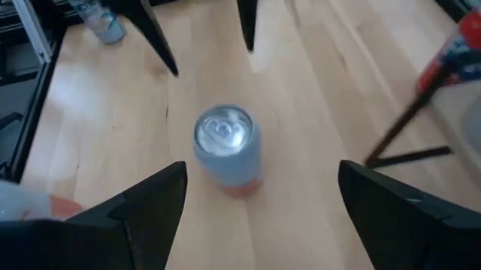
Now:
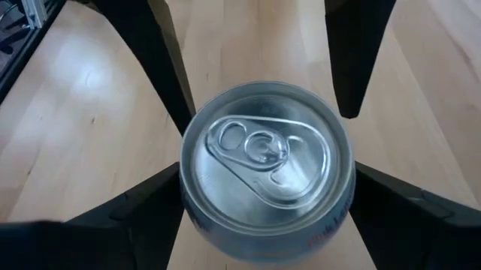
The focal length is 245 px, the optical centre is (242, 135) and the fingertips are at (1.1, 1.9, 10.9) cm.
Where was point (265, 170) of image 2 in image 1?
[224, 137]
